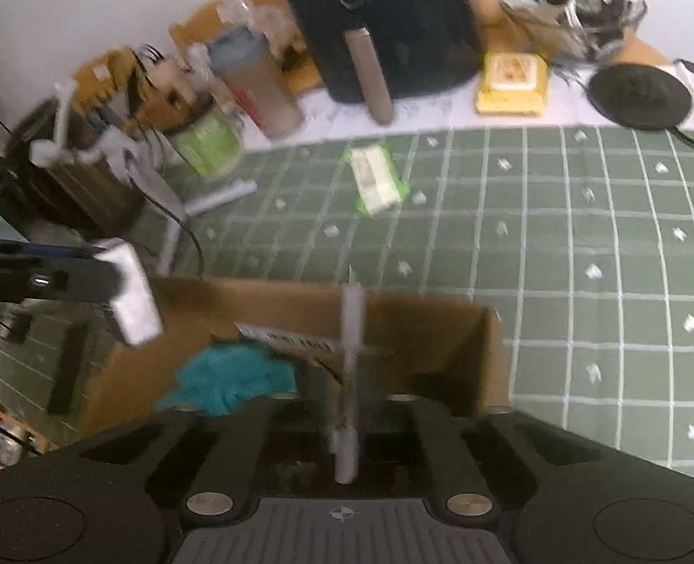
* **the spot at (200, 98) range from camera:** 60.5 cm
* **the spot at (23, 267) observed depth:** 13.9 cm
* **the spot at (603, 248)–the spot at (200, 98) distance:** 57.5 cm
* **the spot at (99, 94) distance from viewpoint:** 124.1 cm
